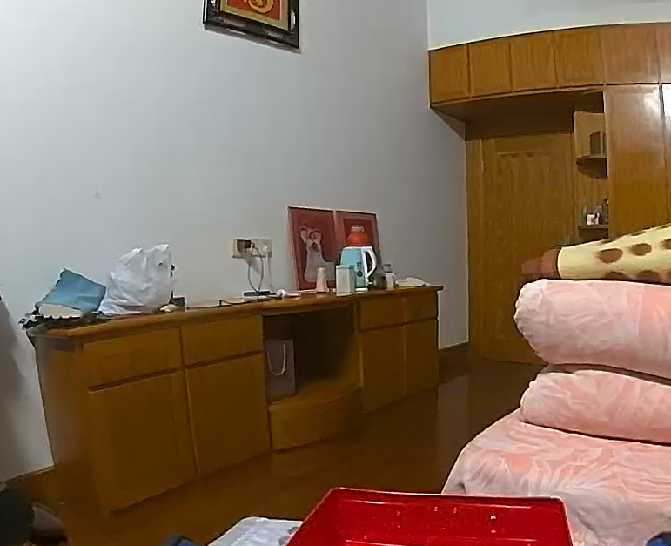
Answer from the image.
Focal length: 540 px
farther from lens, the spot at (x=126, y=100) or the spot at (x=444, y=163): the spot at (x=444, y=163)
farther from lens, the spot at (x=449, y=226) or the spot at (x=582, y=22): the spot at (x=449, y=226)
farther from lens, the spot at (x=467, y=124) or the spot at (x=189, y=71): the spot at (x=467, y=124)
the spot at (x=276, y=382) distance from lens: 7.1 feet
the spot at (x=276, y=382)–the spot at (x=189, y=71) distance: 4.9 feet
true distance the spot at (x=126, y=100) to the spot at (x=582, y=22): 9.6 feet
